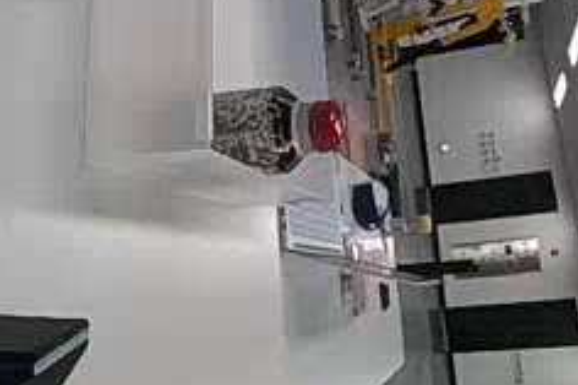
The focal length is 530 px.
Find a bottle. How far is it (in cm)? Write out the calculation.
Location: (275, 128)
Endpoints: (280, 87), (280, 172)
Size in pixels = 172 - 87 = 85 px
Physical size ≈ 6.1 cm
Distance from the camera = focal length × physical size / size in pixels = 530 × 6.1 / 85 = 38.0 cm
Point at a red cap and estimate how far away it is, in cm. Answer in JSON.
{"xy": [329, 118], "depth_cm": 37.4}
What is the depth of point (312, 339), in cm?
99.2
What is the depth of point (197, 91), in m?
0.311
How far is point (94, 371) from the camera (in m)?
0.307
